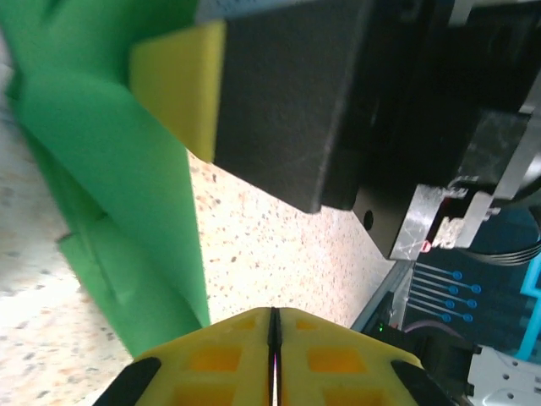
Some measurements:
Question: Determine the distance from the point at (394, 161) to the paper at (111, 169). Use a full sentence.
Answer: As the crow flies, the point at (394, 161) to the paper at (111, 169) is 0.086 m.

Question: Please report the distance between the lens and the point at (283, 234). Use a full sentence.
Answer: In camera coordinates, the point at (283, 234) has a depth of 0.213 m.

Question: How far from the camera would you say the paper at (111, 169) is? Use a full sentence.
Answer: The estimated depth of the paper at (111, 169) from the camera is 0.103 m.

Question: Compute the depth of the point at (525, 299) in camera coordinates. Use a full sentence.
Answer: Judging by eye, the point at (525, 299) is 0.647 m from the camera.

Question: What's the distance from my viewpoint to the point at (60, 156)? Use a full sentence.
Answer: The camera sees the point at (60, 156) at a depth of 0.091 m.

